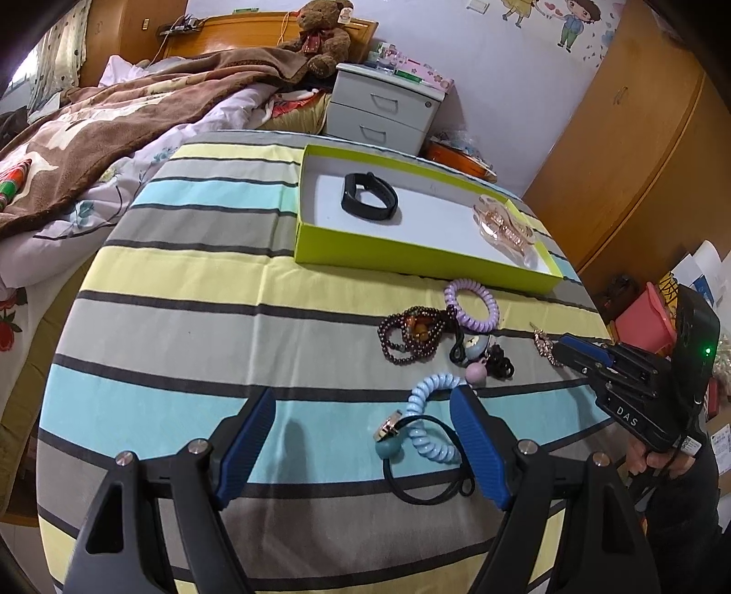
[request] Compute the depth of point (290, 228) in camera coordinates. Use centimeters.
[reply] 21.4 centimeters
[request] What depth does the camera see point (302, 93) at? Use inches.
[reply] 31.4 inches
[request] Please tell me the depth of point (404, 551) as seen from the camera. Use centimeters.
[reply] 10.5 centimeters
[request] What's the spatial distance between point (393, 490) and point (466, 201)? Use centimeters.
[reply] 33.7 centimeters
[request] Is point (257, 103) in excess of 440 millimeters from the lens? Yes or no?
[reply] Yes
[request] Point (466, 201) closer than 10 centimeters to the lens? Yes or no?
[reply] No
